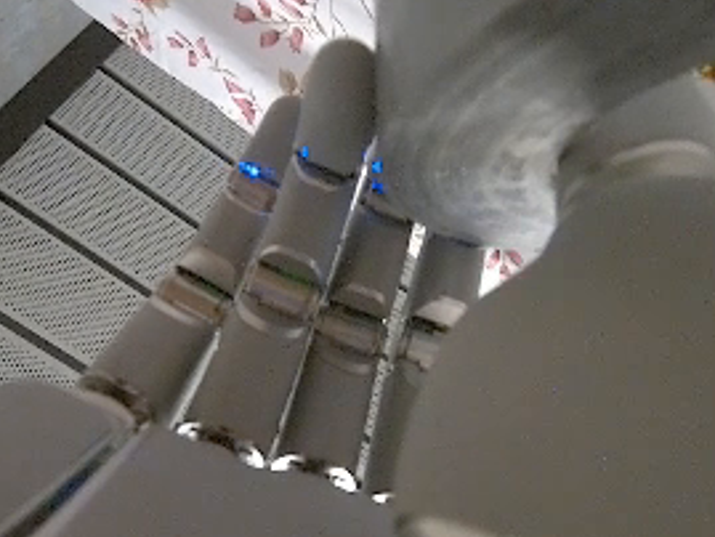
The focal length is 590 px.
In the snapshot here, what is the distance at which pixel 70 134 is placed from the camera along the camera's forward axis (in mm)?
1105

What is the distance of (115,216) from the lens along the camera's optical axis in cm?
110.5

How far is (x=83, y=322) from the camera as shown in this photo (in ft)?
3.319

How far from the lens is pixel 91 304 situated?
1.029m

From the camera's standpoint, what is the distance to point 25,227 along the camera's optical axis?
1.009 metres

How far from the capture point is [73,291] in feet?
3.342

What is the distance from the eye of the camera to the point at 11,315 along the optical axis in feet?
3.127

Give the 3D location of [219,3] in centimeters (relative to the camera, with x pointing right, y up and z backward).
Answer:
(-11.4, 19.7, -49.3)

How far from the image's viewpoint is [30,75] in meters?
1.076

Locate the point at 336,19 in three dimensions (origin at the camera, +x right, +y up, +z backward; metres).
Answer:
(-0.018, 0.174, -0.469)

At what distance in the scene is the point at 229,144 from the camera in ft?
4.223
